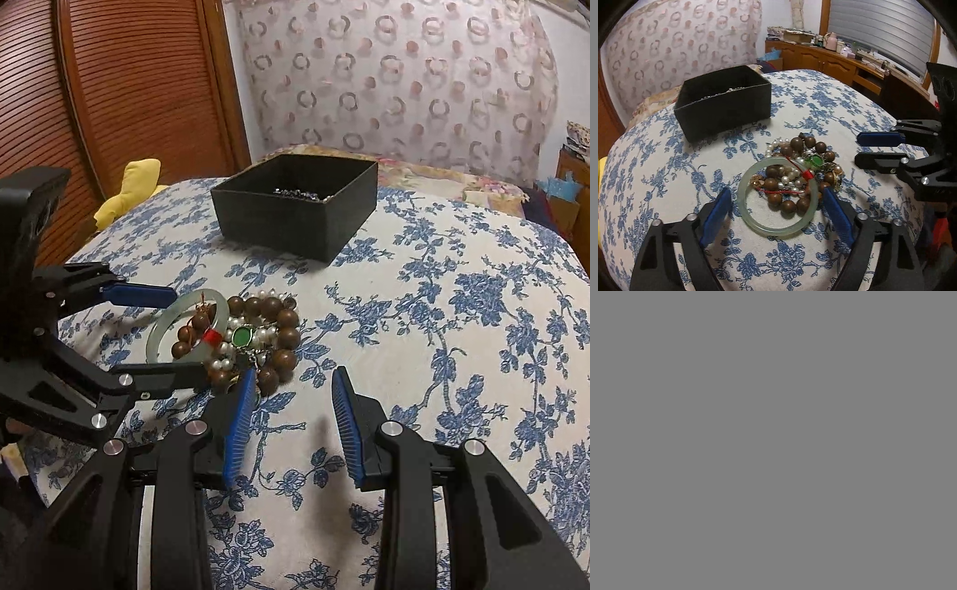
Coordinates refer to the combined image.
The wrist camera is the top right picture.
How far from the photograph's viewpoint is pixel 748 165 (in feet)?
0.493

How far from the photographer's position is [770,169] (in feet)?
0.427

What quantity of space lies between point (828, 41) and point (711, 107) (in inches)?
68.93

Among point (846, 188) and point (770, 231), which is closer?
point (770, 231)

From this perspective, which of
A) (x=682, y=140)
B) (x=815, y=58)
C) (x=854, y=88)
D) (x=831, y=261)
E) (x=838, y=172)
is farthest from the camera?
(x=815, y=58)

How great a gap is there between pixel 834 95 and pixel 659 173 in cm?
36.0

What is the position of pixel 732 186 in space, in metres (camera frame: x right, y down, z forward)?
(-0.045, 0.035, 0.133)

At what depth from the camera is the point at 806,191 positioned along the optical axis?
124mm

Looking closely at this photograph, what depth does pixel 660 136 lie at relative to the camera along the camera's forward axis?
0.576 ft

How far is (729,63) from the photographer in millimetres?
1656

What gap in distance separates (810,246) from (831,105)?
0.241m

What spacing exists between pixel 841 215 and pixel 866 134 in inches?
4.15

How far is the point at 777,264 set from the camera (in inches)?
3.43

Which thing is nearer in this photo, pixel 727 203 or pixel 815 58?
pixel 727 203

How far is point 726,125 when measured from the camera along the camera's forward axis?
0.587 ft

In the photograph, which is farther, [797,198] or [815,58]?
[815,58]

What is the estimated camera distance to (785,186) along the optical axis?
129 millimetres

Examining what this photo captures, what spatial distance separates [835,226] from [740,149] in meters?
0.133

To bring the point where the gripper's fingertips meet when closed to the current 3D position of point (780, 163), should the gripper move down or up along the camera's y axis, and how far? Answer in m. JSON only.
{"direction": "up", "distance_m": 0.024}

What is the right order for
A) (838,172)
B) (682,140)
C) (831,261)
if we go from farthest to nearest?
(682,140) → (838,172) → (831,261)

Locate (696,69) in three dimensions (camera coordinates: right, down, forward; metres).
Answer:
(-1.121, -1.167, 1.426)

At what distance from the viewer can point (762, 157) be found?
15.8cm

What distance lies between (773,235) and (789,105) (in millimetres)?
205

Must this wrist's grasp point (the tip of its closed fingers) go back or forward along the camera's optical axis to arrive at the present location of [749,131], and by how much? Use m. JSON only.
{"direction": "forward", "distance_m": 0.056}

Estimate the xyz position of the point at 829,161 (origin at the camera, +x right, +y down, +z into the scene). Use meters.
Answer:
(0.057, 0.010, 0.144)

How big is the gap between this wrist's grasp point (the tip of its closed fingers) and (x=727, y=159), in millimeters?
67

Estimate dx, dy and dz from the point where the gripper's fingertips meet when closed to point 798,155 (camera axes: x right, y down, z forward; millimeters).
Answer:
(23, -31, 15)
